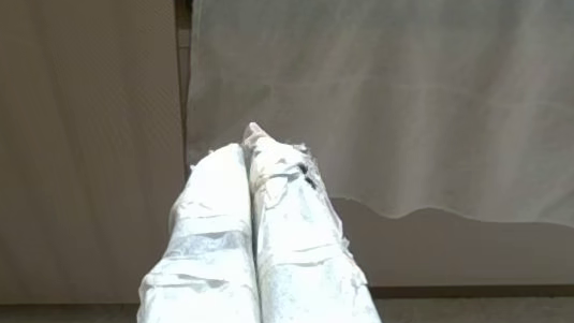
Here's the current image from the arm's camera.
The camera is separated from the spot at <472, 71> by 0.415 meters.
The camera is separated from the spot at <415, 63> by 0.409 meters.
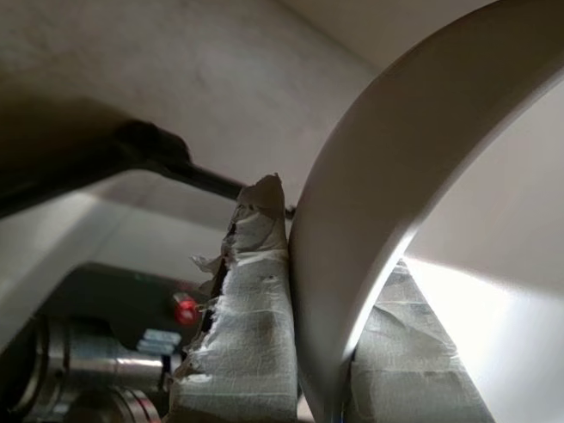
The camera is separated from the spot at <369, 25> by 0.569 meters.
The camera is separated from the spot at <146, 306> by 0.496 meters.
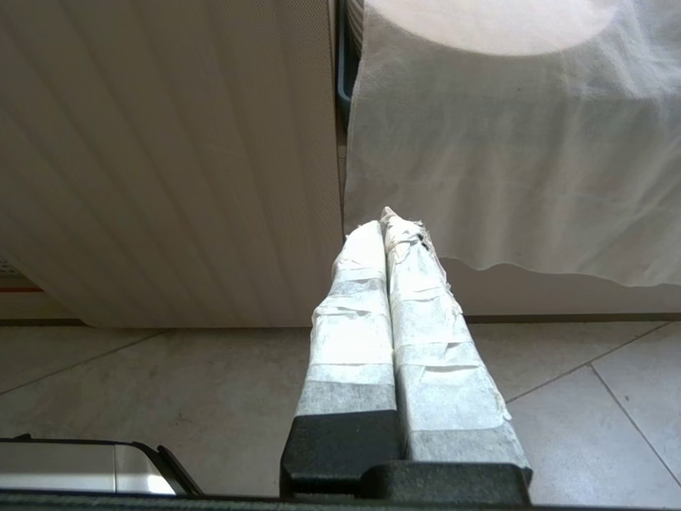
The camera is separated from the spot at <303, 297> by 0.594 meters.
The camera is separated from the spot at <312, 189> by 0.409 meters.
